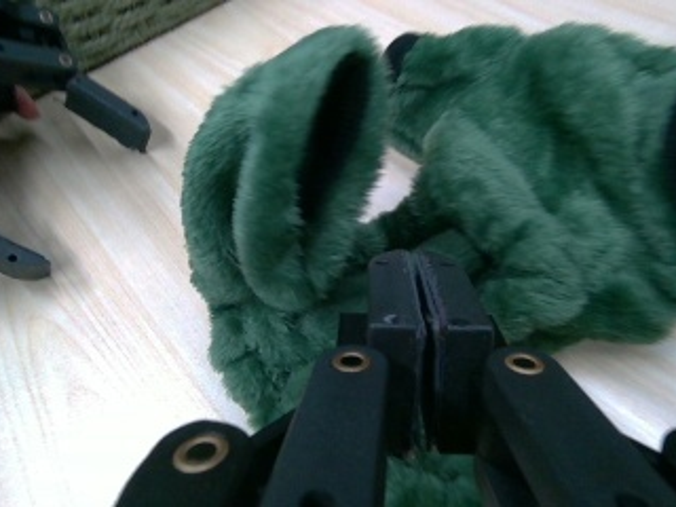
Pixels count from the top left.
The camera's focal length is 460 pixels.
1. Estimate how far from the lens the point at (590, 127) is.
13.7 cm
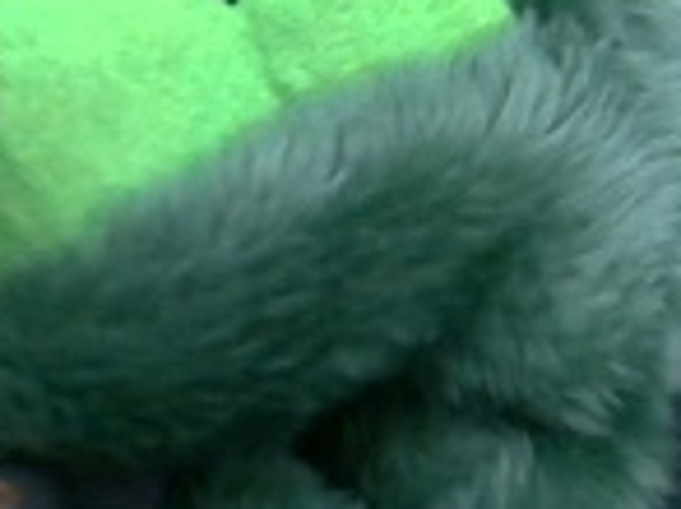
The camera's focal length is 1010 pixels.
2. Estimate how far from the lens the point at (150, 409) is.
7.4 cm
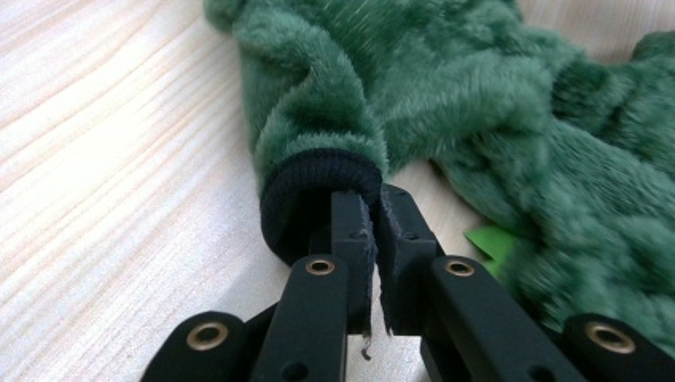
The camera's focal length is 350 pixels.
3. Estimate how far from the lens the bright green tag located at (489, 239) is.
12.2 cm
